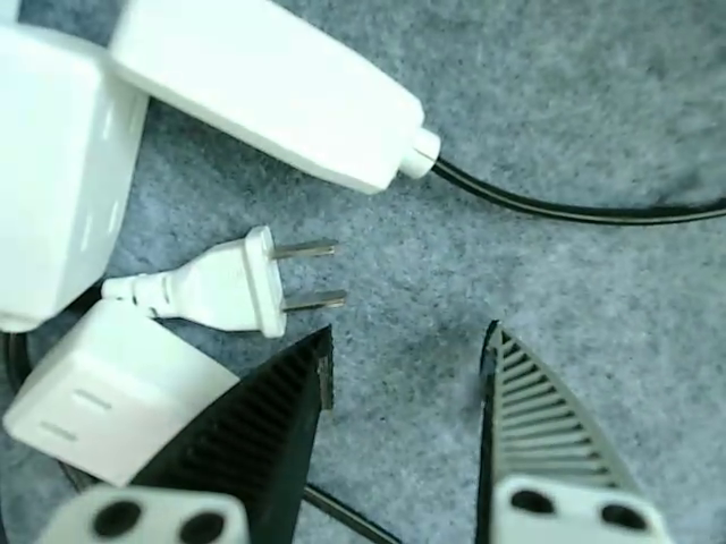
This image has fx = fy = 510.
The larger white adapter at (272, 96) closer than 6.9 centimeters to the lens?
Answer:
Nope.
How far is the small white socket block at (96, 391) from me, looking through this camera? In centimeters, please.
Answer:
11.2 centimeters.
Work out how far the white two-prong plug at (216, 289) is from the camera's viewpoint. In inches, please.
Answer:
4.9 inches.
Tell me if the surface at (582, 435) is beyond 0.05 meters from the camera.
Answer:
Yep.
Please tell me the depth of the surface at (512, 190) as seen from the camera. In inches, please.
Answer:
5.2 inches.
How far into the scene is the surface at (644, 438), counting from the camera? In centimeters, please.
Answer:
15.6 centimeters.
